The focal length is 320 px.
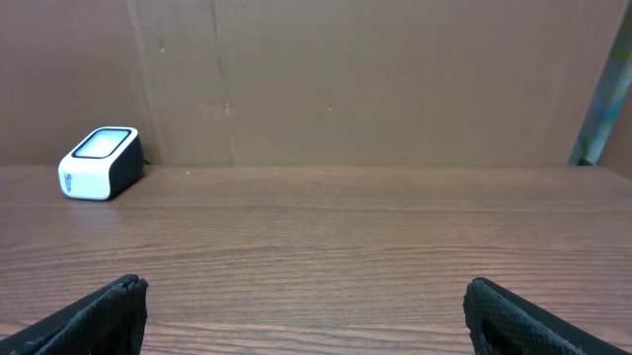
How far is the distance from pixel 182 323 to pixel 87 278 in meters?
0.144

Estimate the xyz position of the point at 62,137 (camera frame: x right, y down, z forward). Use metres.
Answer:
(-0.504, -0.078, 0.638)

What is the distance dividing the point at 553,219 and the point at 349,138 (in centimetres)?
34.7

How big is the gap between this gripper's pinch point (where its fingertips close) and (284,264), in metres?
0.293

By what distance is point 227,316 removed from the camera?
0.311 meters

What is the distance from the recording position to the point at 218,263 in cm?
38.0

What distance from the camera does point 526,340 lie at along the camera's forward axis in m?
0.070

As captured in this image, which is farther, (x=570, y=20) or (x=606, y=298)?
(x=570, y=20)

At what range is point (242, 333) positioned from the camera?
0.292 meters

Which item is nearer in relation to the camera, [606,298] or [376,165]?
[606,298]

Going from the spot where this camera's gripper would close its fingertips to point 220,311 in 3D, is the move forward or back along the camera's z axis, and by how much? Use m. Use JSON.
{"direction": "forward", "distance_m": 0.221}

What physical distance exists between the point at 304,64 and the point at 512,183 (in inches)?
16.60

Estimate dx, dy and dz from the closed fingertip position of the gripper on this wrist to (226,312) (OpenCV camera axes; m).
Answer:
(-0.085, 0.100, 0.220)

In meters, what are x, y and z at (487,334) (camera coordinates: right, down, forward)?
(0.047, 0.042, 0.085)

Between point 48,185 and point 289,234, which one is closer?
point 289,234

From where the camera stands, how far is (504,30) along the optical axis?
52.8 cm

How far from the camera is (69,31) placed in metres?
0.546

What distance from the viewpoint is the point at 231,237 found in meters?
0.427

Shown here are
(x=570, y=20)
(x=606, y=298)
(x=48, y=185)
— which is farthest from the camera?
(x=48, y=185)

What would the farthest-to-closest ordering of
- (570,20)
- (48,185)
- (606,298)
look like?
1. (48,185)
2. (570,20)
3. (606,298)

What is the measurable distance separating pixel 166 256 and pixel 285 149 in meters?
0.309

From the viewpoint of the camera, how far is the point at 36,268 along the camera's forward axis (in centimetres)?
37.4

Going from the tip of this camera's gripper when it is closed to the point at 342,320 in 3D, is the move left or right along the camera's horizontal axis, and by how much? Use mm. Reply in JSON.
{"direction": "right", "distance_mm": 28}

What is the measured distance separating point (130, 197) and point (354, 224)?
1.210 ft

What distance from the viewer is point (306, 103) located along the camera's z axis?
23.19 inches

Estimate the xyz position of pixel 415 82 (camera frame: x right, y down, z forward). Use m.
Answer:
(0.182, -0.167, 0.568)

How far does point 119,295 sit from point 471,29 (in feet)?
2.007
